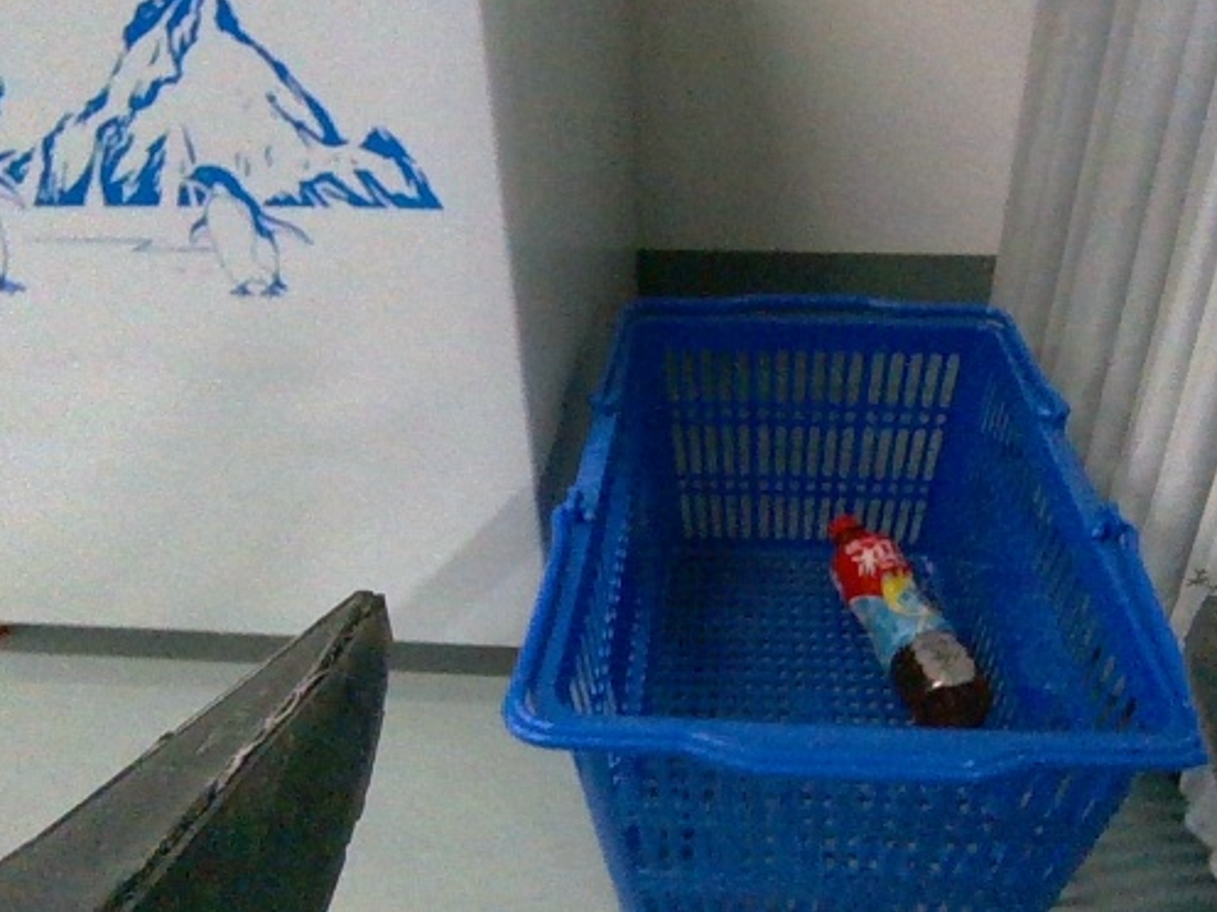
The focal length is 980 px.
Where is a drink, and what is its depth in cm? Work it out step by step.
Location: (936, 677)
Opposite edges: (872, 644), (930, 607)
Apparent size = √((930 − 872)² + (644 − 607)²) = 69 px
Physical size ≈ 5.4 cm
Depth = focal length × physical size / apparent size = 980 × 5.4 / 69 = 76.7 cm
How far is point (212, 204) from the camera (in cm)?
54.6
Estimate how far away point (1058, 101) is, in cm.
84.5
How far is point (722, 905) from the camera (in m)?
0.599
